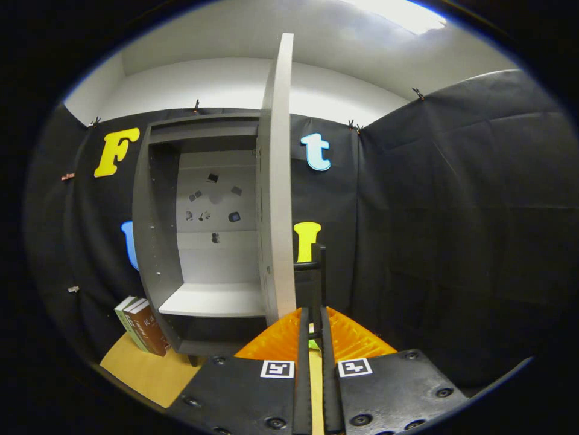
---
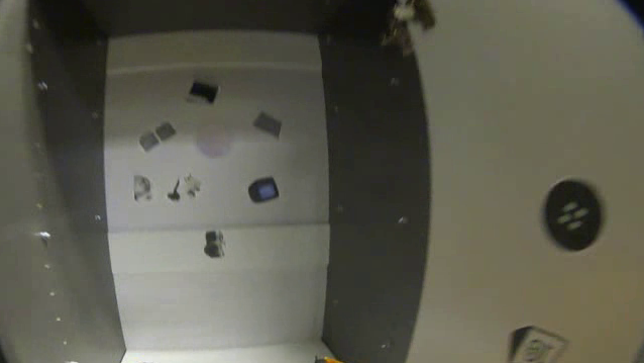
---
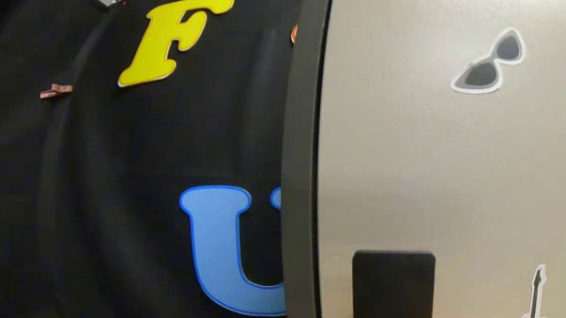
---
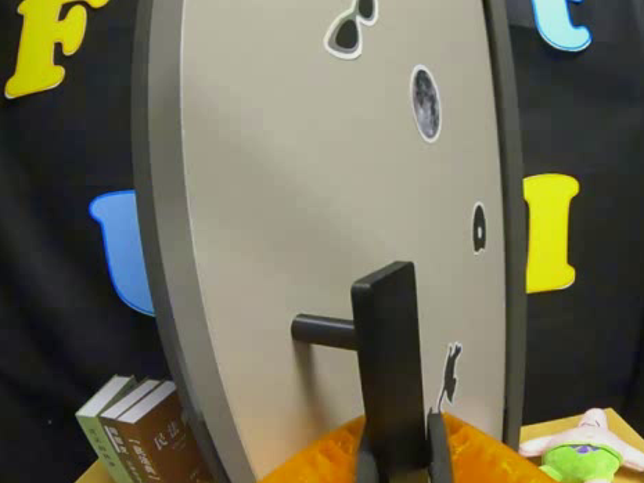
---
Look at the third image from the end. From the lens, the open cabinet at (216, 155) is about 49.2 centimetres away.
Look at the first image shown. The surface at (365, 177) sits 118.5 centimetres from the camera.
